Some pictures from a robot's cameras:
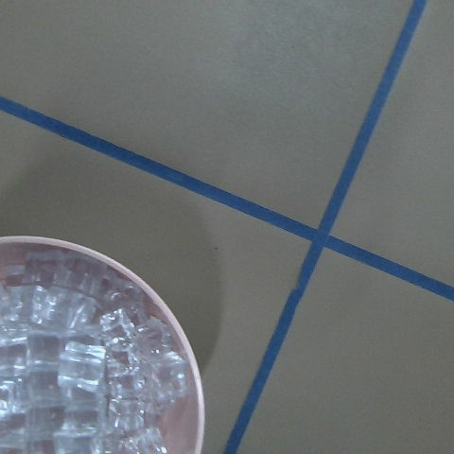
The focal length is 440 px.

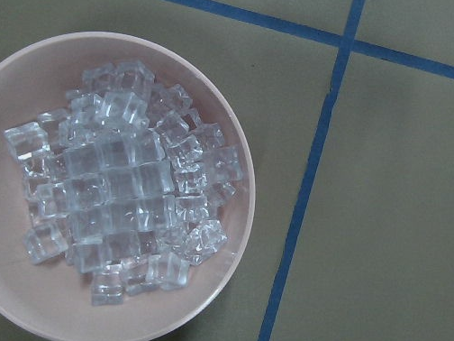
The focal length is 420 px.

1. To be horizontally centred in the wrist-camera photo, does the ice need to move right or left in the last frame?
right
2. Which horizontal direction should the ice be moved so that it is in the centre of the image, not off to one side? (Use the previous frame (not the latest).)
right
